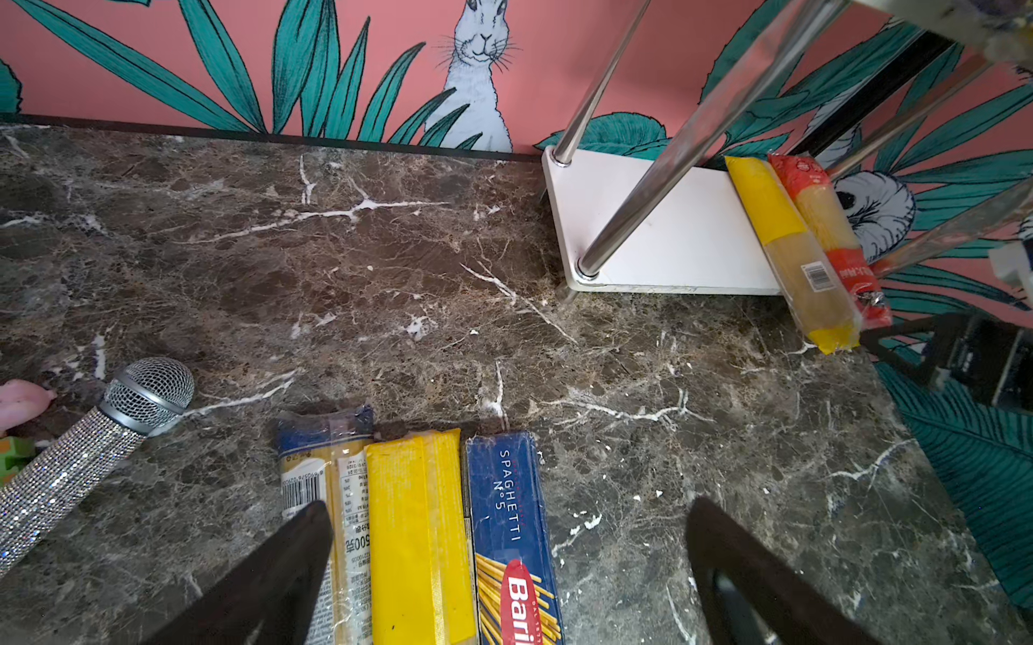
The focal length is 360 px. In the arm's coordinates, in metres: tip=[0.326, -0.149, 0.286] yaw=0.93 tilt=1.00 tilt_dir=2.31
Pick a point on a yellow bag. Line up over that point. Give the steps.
Yellow bag: pixel (416, 536)
Spot straight below the gripper: (420, 524)
Error right in the image: about -0.003 m
Error up in the image: about -0.008 m
Image right, in the arm's axes = (cos(yaw), sin(yaw)) = (cos(0.93), sin(0.93)) = (0.598, 0.802)
Image up, in the arm's axes = (-sin(yaw), cos(yaw)) = (-0.802, 0.598)
Move = error right * image right + error up * image up = -0.003 * (0.598, 0.802) + (-0.008) * (-0.802, 0.598) = (0.005, -0.007) m
Goal = tip + move = (0.326, -0.149) + (0.005, -0.007) = (0.331, -0.156) m
Length of the move = sqrt(0.005^2 + (-0.007)^2) = 0.009 m
Lined up already (within 0.02 m)? 0.009 < 0.02, so yes
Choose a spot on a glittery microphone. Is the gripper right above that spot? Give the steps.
Glittery microphone: pixel (84, 446)
Spot straight below the gripper: (420, 524)
Error right in the image: about -0.235 m
Error up in the image: about 0.046 m
Image right, in the arm's axes = (cos(yaw), sin(yaw)) = (cos(0.93), sin(0.93)) = (0.598, 0.802)
Image up, in the arm's axes = (-sin(yaw), cos(yaw)) = (-0.802, 0.598)
Move = error right * image right + error up * image up = -0.235 * (0.598, 0.802) + 0.046 * (-0.802, 0.598) = (-0.177, -0.161) m
Goal = tip + move = (0.326, -0.149) + (-0.177, -0.161) = (0.149, -0.310) m
Length of the move = sqrt((-0.177)^2 + (-0.161)^2) = 0.239 m
Lined up (within 0.02 m)? 0.239 >= 0.02, so no
